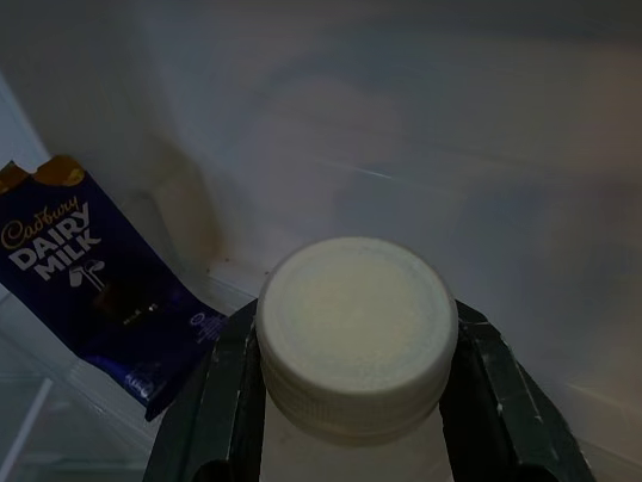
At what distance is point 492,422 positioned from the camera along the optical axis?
0.232 ft

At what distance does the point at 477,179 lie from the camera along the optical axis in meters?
0.153

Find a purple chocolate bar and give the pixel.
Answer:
[87, 279]

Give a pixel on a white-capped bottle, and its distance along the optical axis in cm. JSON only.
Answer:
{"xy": [358, 327], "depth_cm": 8.2}

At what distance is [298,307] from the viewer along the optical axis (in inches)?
3.38

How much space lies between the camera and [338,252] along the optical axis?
0.313 feet

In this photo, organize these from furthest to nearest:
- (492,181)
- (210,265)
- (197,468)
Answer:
(210,265), (492,181), (197,468)

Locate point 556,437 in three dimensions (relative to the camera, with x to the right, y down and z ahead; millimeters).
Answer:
(33, 28, 68)

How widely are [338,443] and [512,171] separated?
99mm

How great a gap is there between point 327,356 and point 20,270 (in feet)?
0.407

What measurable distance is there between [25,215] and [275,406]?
11.6cm

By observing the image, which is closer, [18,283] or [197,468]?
[197,468]

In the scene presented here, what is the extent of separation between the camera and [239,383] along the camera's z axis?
75 mm

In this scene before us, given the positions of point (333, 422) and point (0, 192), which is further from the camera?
point (0, 192)

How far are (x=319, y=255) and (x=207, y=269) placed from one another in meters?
0.173

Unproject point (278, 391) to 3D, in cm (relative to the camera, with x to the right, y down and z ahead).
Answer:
(-0.7, 2.6, 8.2)

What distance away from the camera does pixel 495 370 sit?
0.076 m

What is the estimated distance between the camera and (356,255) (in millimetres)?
95

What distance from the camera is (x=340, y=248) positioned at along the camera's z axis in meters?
0.096
